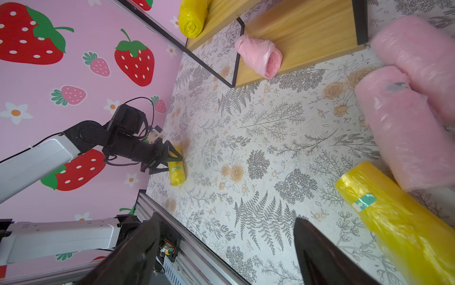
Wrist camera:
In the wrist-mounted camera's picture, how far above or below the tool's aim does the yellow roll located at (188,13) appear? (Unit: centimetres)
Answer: up: 14.8
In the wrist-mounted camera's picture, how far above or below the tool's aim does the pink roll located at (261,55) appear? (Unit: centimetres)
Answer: up: 8.5
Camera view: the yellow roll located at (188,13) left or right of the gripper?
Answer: left
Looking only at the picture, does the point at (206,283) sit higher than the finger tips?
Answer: no
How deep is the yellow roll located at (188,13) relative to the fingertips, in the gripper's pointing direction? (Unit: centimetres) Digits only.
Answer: 28.3
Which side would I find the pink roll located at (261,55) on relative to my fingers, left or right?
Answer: right
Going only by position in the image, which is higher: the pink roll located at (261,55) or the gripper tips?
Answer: the pink roll located at (261,55)
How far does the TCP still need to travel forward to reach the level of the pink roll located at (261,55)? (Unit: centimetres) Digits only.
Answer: 31.8
